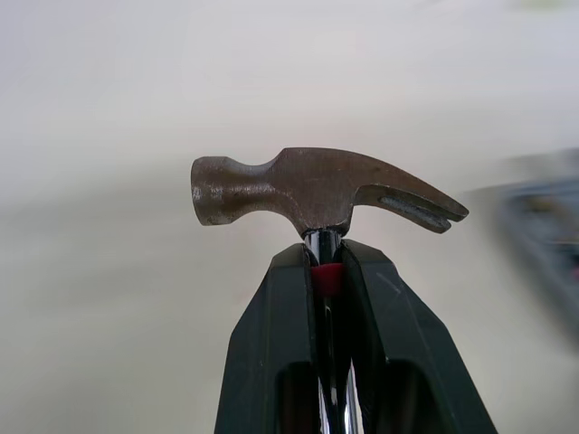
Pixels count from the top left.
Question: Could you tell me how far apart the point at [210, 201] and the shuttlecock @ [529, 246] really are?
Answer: not in this picture

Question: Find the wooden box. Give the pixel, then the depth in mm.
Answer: not in view

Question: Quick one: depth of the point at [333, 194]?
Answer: 101 millimetres

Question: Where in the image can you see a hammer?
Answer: [308, 186]

